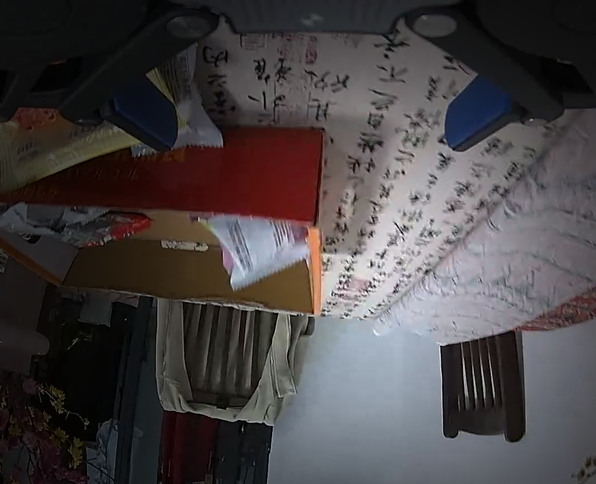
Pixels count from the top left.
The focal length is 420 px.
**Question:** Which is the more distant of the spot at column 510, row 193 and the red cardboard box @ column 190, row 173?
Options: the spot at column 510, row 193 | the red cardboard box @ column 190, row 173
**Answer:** the spot at column 510, row 193

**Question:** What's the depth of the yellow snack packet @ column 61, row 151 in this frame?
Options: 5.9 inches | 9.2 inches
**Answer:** 9.2 inches

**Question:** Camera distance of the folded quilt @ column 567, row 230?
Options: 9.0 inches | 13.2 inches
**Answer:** 13.2 inches

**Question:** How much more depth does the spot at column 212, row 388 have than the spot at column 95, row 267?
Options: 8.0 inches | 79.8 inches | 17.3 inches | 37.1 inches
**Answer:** 37.1 inches

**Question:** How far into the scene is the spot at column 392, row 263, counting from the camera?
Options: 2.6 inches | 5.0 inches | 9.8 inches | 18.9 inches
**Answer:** 18.9 inches

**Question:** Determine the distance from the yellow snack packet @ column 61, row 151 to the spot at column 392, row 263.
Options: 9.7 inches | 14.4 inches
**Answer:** 14.4 inches

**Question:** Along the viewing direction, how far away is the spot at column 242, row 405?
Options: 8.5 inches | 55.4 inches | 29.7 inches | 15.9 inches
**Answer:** 55.4 inches

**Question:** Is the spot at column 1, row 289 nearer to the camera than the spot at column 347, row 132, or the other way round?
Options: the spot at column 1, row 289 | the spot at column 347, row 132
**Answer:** the spot at column 347, row 132

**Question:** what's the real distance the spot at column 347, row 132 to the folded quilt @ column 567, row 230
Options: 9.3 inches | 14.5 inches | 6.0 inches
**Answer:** 9.3 inches

